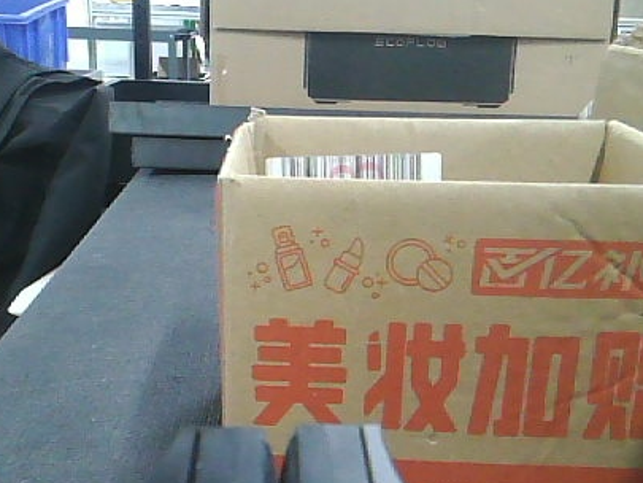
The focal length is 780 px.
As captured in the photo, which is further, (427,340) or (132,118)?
(132,118)

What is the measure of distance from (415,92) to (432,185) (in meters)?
0.666

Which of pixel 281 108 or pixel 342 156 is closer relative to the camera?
pixel 342 156

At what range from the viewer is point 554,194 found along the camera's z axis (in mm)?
311

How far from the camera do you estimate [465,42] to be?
37.45 inches

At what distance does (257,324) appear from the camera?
335mm

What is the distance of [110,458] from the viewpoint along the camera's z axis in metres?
0.397

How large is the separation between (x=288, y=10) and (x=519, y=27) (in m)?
0.273

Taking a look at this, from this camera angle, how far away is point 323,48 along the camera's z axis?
3.074ft

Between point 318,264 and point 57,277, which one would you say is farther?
point 57,277

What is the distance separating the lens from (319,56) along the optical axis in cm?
94.0

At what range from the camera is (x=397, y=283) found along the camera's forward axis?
0.322 metres

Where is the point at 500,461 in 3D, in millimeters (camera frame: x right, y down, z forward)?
(77, 96, 347)

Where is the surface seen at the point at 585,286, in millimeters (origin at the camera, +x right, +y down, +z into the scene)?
(103, 18, 318)

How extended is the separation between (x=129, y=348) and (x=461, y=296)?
27.5 centimetres

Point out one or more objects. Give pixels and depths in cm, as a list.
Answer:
- dark grey tabletop [92,432]: 41.8 cm

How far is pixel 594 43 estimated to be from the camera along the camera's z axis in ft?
3.199

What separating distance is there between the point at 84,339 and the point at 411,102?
1.827 ft
